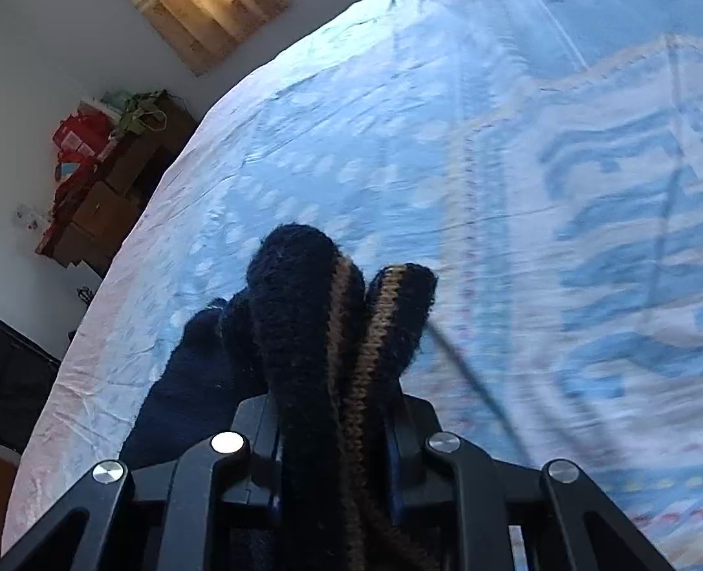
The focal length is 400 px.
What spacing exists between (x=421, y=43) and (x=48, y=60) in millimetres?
2883

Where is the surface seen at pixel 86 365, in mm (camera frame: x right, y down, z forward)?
(-468, 149, 586)

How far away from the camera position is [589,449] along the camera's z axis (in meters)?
0.131

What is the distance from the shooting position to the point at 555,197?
0.678 feet

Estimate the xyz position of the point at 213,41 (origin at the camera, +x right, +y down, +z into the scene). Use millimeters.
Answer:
(-734, -1318, 1773)

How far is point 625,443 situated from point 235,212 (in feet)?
1.596

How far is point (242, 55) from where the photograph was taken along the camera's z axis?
1873 mm

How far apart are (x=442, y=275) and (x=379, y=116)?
23.9 centimetres

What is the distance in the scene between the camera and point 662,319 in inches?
5.32

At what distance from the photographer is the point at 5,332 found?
1.443 meters

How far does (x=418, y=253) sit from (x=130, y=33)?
2.535 metres

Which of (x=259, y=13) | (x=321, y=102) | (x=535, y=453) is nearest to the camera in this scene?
(x=535, y=453)

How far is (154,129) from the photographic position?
2009 millimetres

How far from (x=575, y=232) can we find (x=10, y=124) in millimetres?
2822

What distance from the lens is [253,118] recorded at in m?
0.705

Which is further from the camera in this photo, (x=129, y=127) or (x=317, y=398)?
(x=129, y=127)

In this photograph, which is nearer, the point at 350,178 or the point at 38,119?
the point at 350,178

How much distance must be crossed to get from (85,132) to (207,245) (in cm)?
218.0

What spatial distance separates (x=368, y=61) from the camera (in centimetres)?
51.8

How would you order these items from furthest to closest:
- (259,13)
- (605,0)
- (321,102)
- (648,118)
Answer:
(259,13), (321,102), (605,0), (648,118)

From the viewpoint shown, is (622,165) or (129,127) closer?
(622,165)

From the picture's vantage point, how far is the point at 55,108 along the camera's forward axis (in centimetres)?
190.8

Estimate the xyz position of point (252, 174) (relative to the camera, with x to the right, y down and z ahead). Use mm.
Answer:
(-140, -158, 541)
